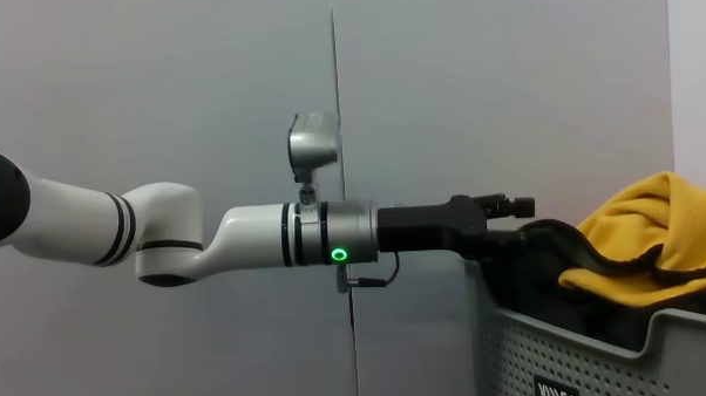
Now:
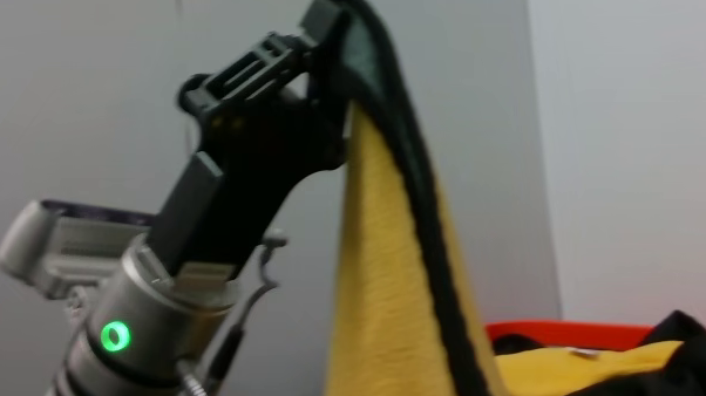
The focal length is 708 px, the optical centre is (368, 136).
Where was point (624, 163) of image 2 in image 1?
out of view
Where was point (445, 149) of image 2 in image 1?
[578, 65]
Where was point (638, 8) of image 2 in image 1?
out of view
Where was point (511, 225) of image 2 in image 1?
[641, 137]
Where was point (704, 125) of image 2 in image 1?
out of view
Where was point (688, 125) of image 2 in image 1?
out of view
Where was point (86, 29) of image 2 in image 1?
out of view
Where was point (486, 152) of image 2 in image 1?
[620, 68]
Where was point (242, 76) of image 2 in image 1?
moved
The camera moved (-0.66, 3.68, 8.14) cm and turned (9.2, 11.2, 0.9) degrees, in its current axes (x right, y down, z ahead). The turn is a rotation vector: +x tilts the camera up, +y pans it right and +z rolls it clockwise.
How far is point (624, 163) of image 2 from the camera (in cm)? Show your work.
Same point in image 1: out of view, so can't triangulate
Depth ≈ 75.6 cm
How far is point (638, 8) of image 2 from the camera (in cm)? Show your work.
Same point in image 1: out of view, so can't triangulate
Depth ≈ 74.3 cm
